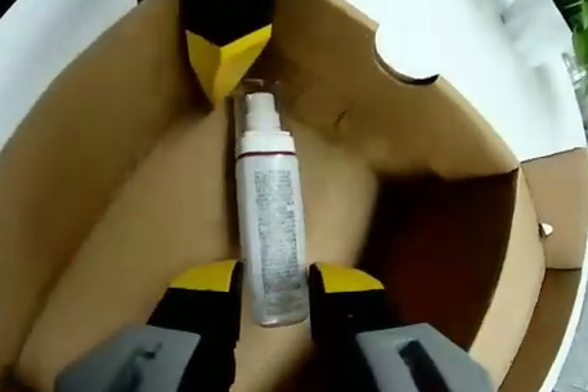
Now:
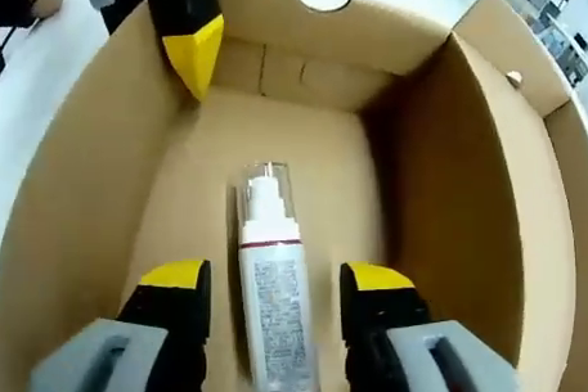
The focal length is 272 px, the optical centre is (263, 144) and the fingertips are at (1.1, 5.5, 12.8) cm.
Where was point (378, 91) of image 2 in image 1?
[409, 171]
